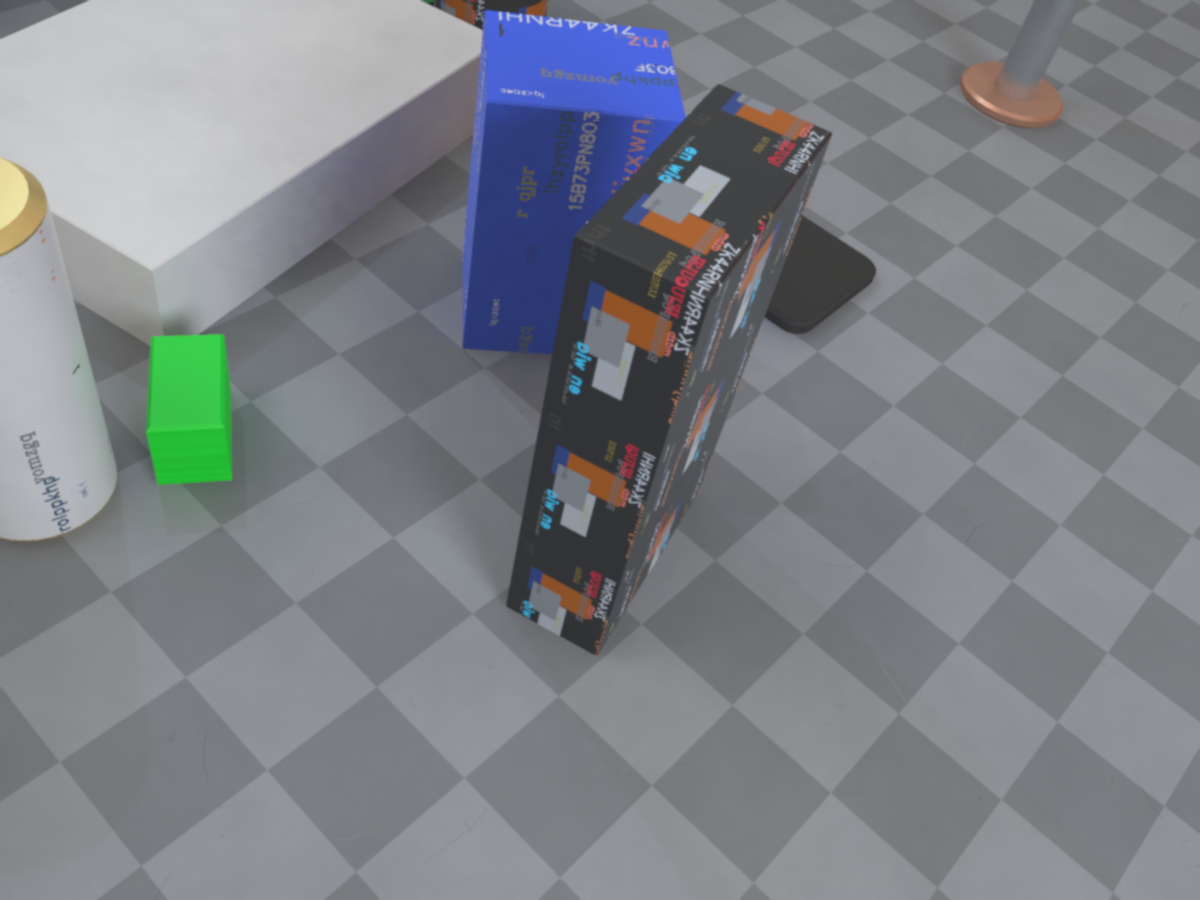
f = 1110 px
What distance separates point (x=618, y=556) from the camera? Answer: 0.359 meters
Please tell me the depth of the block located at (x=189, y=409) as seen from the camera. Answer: 0.406 meters
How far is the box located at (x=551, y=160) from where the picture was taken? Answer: 0.422 meters
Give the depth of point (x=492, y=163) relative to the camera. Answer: 0.421 meters
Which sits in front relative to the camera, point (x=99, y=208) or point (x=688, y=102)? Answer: point (x=99, y=208)
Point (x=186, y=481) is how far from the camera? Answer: 0.423 meters
